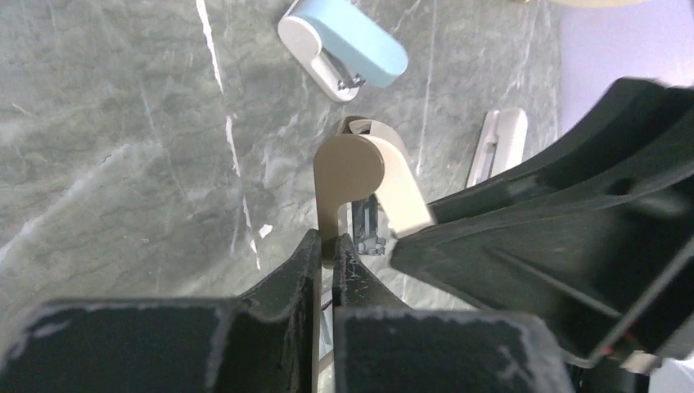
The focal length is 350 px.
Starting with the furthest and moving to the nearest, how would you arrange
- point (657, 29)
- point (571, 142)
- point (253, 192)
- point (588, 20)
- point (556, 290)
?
1. point (588, 20)
2. point (657, 29)
3. point (253, 192)
4. point (571, 142)
5. point (556, 290)

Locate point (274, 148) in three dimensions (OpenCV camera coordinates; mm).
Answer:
(-40, -28, 198)

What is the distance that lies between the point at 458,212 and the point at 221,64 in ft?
0.440

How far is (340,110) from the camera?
232 millimetres

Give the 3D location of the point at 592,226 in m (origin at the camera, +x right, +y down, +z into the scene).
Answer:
(0.083, 0.009, 0.118)

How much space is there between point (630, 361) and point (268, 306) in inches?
5.17

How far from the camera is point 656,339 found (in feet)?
0.393

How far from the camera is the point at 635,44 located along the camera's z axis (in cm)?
54.6

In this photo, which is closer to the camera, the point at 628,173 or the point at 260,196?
the point at 628,173

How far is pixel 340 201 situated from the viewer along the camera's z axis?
0.438 feet

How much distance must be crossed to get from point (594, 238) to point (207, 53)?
0.588 feet

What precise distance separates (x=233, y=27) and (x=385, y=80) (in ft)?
0.272

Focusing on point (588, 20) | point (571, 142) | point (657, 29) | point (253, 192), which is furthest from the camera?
point (588, 20)

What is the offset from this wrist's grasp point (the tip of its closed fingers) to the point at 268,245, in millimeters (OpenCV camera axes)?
(-38, 9, 49)

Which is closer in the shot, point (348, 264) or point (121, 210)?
point (348, 264)

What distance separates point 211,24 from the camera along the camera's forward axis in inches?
6.65

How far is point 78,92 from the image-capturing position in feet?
0.441

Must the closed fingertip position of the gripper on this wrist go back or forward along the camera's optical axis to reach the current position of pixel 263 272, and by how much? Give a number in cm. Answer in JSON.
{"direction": "forward", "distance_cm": 4.8}

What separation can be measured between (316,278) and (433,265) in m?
0.057

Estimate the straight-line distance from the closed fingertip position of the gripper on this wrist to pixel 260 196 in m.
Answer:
0.063

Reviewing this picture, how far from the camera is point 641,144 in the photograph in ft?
0.451

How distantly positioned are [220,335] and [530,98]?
544 mm

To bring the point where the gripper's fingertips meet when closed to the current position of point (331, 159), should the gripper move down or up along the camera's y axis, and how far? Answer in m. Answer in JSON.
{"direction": "up", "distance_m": 0.032}

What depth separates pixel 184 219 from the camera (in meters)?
0.166

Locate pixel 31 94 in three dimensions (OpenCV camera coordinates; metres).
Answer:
(-0.112, -0.037, 0.125)

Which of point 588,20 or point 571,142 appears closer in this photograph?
point 571,142

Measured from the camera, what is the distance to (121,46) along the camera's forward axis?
0.471 ft
